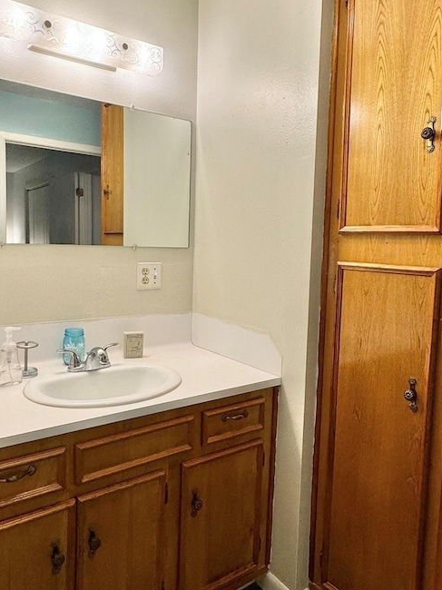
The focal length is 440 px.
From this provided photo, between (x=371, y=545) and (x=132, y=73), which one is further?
(x=132, y=73)

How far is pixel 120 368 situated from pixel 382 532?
1.01m

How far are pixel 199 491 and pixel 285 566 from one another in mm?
480

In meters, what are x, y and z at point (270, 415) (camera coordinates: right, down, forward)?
(0.18, 0.43, 1.63)

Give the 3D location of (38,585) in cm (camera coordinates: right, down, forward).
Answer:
(-47, 75, 117)

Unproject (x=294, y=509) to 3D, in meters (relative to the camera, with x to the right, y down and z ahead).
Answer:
(0.26, 0.75, 1.60)

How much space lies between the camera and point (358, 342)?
142cm

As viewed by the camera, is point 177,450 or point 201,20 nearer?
point 177,450

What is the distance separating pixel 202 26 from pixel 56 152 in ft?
2.92

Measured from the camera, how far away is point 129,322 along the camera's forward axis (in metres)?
1.86

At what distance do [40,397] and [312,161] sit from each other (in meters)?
1.13

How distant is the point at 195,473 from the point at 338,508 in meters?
0.49

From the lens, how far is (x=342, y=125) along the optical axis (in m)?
1.43

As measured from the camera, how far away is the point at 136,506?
133cm

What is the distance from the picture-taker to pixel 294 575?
1601 millimetres

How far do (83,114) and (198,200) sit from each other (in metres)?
0.60

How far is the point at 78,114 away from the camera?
1626 mm

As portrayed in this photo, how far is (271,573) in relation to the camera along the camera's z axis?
1702 mm

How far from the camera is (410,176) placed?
1250 mm

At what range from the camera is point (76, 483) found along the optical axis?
1209 millimetres

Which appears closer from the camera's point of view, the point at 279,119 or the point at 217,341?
the point at 279,119
